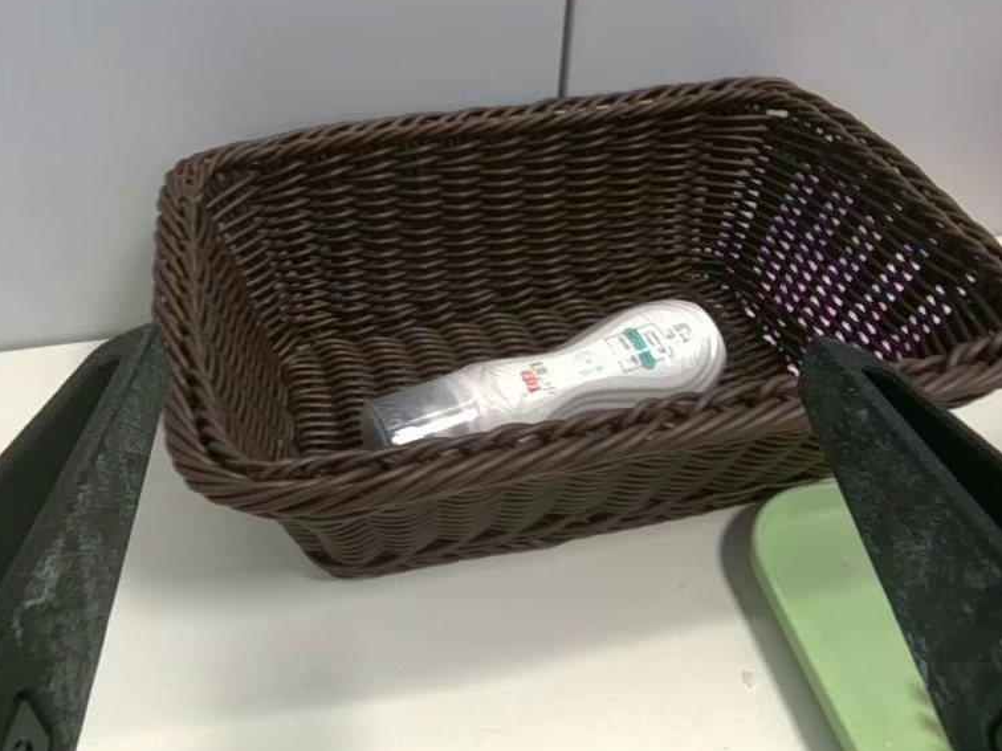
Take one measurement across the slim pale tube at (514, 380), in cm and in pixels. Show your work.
Actual span ≈ 15.2 cm
Endpoints: (364, 412), (723, 337)
Apparent span = √((723 - 364)² + (412 - 337)²) = 367 px
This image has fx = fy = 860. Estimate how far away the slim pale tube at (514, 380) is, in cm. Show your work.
Depth = focal length × actual span / apparent span = 860 × 15.2 / 367 = 35.6 cm
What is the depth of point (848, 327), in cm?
36.2
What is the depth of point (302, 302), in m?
0.41
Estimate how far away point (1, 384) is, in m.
0.42
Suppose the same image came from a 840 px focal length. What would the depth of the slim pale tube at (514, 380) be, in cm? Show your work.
Depth = focal length × actual span / apparent span = 840 × 15.2 / 367 = 34.8 cm
